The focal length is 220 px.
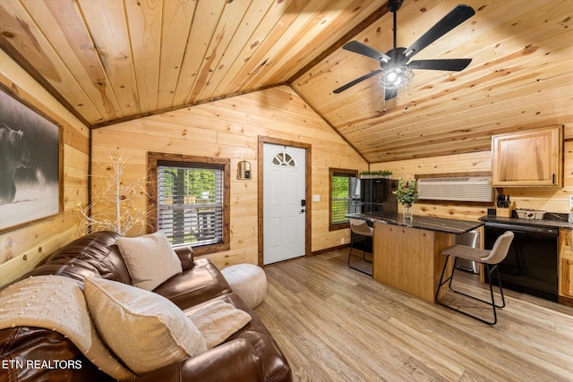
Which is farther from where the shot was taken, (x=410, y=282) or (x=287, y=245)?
(x=287, y=245)

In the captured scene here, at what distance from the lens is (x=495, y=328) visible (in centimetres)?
209

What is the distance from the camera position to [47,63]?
4.33ft

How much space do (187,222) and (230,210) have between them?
0.62 meters

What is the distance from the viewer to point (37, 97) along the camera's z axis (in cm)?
146

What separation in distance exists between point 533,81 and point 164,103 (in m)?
4.20

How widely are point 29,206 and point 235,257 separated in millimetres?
2417

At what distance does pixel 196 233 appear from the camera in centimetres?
322

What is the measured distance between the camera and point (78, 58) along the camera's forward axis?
52.4 inches

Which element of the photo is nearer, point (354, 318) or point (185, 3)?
point (185, 3)

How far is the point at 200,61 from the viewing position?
6.15 feet

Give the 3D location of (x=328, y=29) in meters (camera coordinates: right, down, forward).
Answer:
(0.44, -1.69, 2.30)

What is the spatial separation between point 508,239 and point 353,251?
275 cm

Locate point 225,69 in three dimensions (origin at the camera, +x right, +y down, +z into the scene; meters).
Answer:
(-0.63, -1.26, 2.27)

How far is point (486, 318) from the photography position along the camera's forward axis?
88.7 inches

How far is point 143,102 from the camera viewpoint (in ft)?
7.88

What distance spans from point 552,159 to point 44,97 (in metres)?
5.18

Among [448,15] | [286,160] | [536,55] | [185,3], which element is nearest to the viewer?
[185,3]

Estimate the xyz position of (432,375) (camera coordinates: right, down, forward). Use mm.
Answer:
(1070, 1348, 1601)

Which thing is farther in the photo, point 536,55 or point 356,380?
point 536,55

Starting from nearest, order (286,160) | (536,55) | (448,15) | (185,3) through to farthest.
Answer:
(185,3) < (448,15) < (536,55) < (286,160)

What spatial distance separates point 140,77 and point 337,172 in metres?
3.69

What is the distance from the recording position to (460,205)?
3885 millimetres
